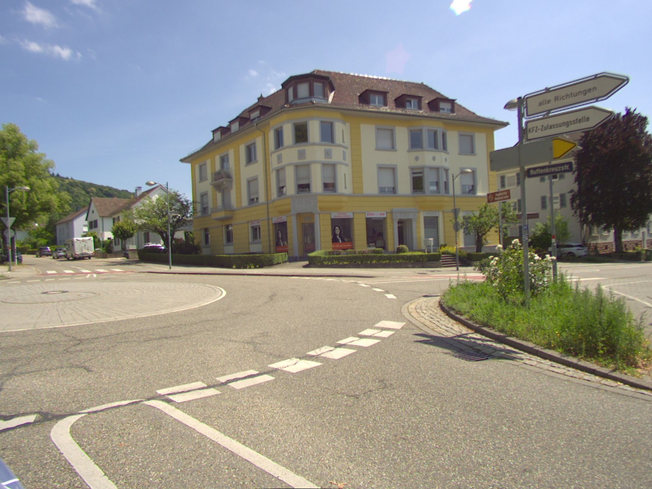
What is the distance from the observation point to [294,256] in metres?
29.2

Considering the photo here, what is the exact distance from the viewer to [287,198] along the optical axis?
29583 mm

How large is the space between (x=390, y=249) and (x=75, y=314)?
25656 mm

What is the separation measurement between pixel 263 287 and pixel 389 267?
511 inches

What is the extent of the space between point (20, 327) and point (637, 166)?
46.6 metres

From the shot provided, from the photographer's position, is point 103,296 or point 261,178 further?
point 261,178

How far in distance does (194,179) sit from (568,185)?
38997 mm

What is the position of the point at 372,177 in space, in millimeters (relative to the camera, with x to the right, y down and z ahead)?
(3555, -4994, 31704)

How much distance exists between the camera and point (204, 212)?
41.4m

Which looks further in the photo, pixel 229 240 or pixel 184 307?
pixel 229 240

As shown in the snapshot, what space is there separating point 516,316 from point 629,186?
42098mm

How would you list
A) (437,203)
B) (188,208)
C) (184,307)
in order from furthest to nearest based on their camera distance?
(188,208) → (437,203) → (184,307)

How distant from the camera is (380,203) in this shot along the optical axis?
31.8 meters

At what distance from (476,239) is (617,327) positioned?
26.5m

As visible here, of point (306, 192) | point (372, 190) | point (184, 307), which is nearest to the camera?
point (184, 307)

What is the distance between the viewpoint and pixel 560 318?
21.6 feet

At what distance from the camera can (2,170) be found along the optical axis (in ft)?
119

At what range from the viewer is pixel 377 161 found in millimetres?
31911

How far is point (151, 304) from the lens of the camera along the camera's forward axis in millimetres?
10313

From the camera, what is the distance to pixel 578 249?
128 feet

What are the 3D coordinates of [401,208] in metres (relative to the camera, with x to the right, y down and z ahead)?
(5.97, -2.82, 32.69)

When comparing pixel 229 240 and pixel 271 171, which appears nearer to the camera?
pixel 271 171

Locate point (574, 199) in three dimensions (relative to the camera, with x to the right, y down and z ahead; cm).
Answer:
(2432, -434, 4156)
